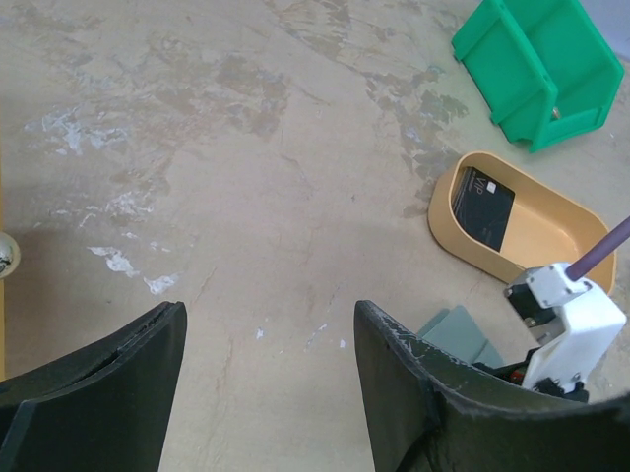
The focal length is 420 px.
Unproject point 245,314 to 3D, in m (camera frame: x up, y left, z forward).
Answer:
(-0.063, 0.056, 0.339)

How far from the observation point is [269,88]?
41.6 centimetres

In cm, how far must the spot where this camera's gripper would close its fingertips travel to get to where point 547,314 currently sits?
16.4

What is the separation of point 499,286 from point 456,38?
29.5 cm

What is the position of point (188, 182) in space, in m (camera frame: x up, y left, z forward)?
(0.046, 0.109, 0.358)

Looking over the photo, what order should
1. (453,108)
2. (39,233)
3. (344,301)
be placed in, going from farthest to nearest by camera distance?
(453,108), (344,301), (39,233)

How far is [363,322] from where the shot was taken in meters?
0.131

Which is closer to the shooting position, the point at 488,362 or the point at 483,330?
the point at 488,362

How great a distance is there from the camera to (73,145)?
13.24 inches

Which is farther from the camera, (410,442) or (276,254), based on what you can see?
(276,254)

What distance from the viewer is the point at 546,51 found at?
0.528 meters

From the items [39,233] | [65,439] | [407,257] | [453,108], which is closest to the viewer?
[65,439]

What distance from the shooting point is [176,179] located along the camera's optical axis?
1.167ft

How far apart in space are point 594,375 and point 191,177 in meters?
0.433

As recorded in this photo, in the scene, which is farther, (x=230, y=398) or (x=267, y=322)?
(x=267, y=322)

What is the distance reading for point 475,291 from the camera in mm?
417

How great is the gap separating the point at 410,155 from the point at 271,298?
21.4 centimetres

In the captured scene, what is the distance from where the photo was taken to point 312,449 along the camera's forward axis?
12.71 inches

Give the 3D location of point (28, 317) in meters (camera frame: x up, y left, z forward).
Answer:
(-0.058, 0.205, 0.288)

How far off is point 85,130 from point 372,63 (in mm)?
303

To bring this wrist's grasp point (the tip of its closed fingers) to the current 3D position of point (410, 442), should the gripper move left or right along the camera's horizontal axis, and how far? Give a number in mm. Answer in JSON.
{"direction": "right", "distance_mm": 35}

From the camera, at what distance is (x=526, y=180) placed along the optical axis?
0.433m

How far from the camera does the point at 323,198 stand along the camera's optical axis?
39.6 cm

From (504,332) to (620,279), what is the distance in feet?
0.586

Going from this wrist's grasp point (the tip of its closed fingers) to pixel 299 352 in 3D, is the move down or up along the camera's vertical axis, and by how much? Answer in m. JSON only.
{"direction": "down", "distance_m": 0.068}

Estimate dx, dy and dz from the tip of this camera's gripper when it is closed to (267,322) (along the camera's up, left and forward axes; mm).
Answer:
(-44, 23, 195)

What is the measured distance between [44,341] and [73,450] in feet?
0.884
